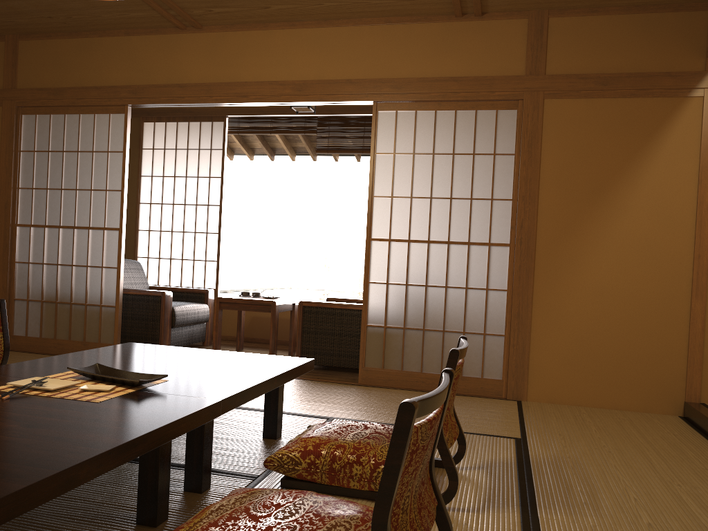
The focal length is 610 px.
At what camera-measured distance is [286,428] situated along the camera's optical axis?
118 inches

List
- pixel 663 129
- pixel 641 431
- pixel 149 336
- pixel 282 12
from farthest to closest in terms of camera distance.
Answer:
pixel 149 336
pixel 282 12
pixel 663 129
pixel 641 431

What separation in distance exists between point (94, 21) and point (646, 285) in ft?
13.9

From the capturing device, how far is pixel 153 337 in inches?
195

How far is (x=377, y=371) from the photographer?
4190mm

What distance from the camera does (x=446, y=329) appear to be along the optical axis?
7.22 meters

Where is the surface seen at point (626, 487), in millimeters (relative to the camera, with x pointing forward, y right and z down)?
(2385, 1058, 817)

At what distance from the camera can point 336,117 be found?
238 inches

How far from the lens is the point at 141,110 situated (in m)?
6.46

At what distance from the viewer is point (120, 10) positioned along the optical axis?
14.0 ft

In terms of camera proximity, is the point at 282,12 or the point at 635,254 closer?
the point at 635,254

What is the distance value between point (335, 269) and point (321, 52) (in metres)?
8.17

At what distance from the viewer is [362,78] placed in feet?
13.7

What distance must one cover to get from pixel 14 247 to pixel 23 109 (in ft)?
3.61

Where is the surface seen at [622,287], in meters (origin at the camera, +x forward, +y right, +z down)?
(3.80, 1.67, 0.06)

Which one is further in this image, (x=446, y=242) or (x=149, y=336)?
(x=149, y=336)

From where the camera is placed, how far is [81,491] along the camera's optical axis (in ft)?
6.78

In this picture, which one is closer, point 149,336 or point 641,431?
point 641,431

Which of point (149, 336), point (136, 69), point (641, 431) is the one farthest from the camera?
point (149, 336)

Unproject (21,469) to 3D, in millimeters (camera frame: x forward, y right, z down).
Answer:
(1240, -672, 388)

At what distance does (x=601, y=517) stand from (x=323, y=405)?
1769 mm

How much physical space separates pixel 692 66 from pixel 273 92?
2687 millimetres

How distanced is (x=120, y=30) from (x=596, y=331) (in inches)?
159
